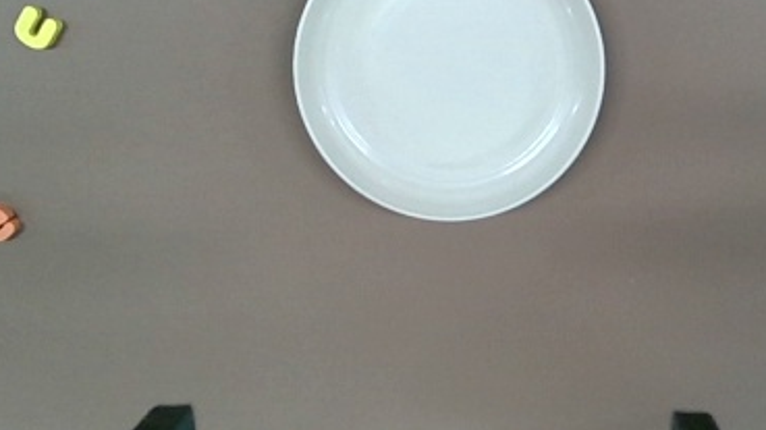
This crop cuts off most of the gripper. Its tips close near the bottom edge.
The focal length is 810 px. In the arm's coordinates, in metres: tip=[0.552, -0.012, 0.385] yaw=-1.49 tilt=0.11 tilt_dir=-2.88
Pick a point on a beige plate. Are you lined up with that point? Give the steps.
Beige plate: at (447, 69)
Going straight down, the gripper lands at: (459, 101)
Error right in the image ≈ -0.008 m
Error up in the image ≈ 0.021 m
Image right, in the arm's axes = (cos(yaw), sin(yaw)) = (cos(-1.49), sin(-1.49)) = (0.081, -0.997)
Image up, in the arm's axes = (-sin(yaw), cos(yaw)) = (0.997, 0.081)
Move = error right * image right + error up * image up = -0.008 * (0.081, -0.997) + 0.021 * (0.997, 0.081) = (0.020, 0.010) m
New position = tip + move = (0.552, -0.012) + (0.020, 0.010) = (0.572, -0.002) m
Distance to move = sqrt(0.020^2 + 0.010^2) = 0.022 m
Lined up (within 0.02 m)? 0.022 >= 0.02, so no
